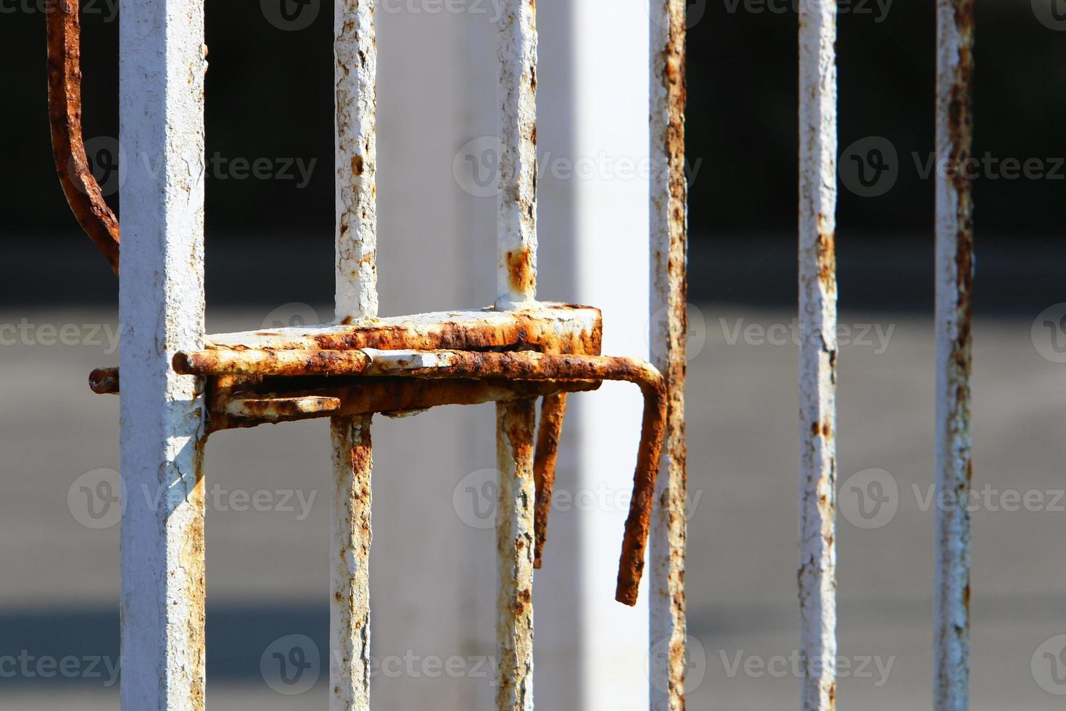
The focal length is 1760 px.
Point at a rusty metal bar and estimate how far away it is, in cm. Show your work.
Location: (442, 331)
Opposite edges: (206, 341), (602, 325)
Span in pixels = sqrt((602 - 206)^2 + (341 - 325)^2) = 396 px
Actual span: about 18.2 cm
Distance from the camera = focal length * actual span / span in pixels = 1760 * 18.2 / 396 = 80.9 cm
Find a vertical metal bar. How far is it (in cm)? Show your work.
Location: (546, 465)
Opposite edges: (535, 567), (557, 392)
Span in pixels = sqrt((557 - 535)^2 + (567 - 392)^2) = 176 px
Actual span: about 9.0 cm
Distance from the camera = focal length * actual span / span in pixels = 1760 * 9.0 / 176 = 90.0 cm
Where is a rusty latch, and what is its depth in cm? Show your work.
Location: (435, 381)
Opposite edges: (94, 372), (666, 419)
Span in pixels = sqrt((666 - 94)^2 + (419 - 372)^2) = 574 px
Actual span: about 25.3 cm
Distance from the camera = focal length * actual span / span in pixels = 1760 * 25.3 / 574 = 77.6 cm
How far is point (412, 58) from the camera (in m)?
0.97
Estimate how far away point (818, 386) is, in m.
1.00
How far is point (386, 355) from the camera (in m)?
0.74
